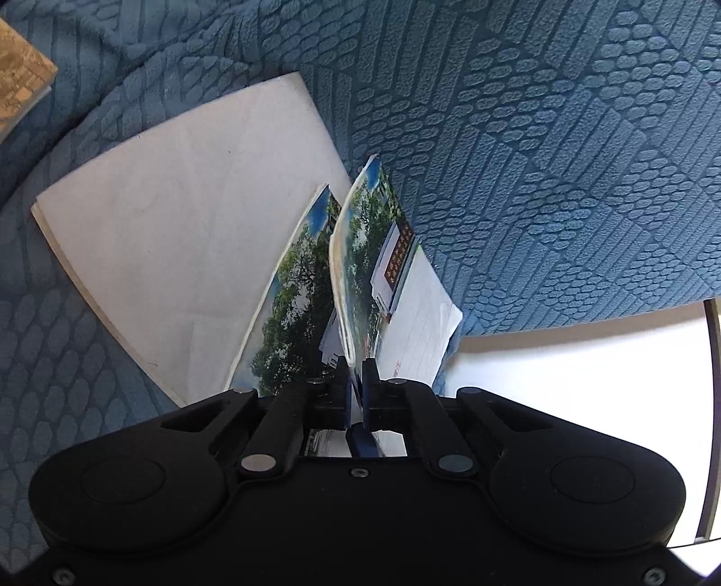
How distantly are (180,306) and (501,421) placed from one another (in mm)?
122

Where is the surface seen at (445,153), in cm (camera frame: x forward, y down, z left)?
(19.5, -8.2, -5.3)

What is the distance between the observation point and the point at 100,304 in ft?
0.312

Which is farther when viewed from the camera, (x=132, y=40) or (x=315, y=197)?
(x=315, y=197)

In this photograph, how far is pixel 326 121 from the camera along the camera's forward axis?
192 millimetres

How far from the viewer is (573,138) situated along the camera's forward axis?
154 mm

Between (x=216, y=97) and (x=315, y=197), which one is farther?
(x=315, y=197)

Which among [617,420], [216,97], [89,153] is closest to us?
[89,153]

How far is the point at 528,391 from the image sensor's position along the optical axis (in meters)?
0.372

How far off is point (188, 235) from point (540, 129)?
0.191m

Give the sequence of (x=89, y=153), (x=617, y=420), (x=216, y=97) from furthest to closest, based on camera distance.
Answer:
(x=617, y=420) > (x=216, y=97) > (x=89, y=153)

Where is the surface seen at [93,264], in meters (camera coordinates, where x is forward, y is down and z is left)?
(0.094, -0.007, 0.097)

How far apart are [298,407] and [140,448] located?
0.141 feet

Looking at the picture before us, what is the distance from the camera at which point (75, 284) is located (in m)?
0.088

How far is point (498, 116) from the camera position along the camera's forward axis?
6.35 inches

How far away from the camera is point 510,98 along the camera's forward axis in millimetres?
150

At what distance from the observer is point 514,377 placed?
0.391 meters

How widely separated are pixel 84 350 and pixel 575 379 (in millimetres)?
454

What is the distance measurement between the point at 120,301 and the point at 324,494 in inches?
4.02

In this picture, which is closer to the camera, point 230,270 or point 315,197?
point 230,270

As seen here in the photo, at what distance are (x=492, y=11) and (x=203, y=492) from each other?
0.202 meters

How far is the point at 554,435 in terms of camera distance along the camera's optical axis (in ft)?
0.203

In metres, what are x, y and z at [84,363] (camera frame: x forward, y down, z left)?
(0.088, 0.028, 0.100)
